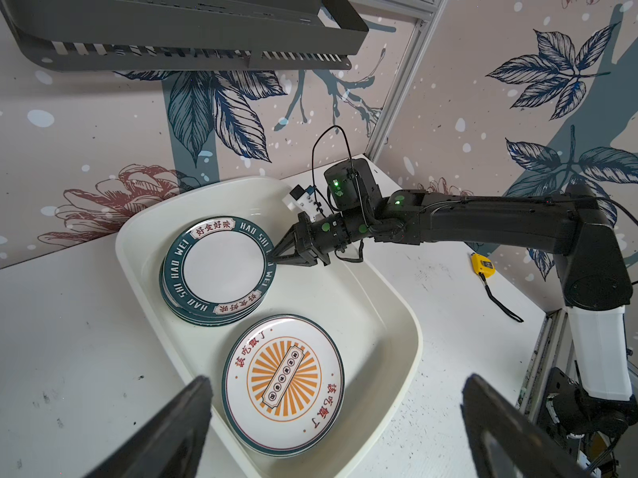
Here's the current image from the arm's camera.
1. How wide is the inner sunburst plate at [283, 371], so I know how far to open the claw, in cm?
Approximately 18.0 cm.
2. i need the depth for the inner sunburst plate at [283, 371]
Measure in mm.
Approximately 422 mm.
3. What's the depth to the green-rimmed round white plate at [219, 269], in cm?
Approximately 48.9 cm.
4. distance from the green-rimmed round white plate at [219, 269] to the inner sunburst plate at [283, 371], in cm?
Approximately 20.2 cm.
